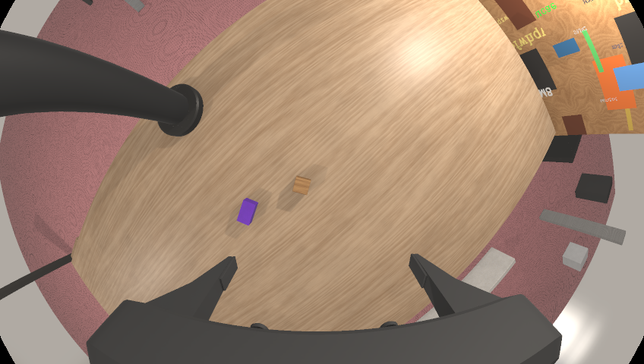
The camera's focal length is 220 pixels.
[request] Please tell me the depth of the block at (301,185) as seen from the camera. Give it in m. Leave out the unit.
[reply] 0.322
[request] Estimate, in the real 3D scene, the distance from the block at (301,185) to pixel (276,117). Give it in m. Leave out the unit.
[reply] 0.114
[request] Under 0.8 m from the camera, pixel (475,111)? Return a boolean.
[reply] true
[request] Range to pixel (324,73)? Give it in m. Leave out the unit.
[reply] 0.329
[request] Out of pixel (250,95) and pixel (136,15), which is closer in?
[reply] pixel (250,95)
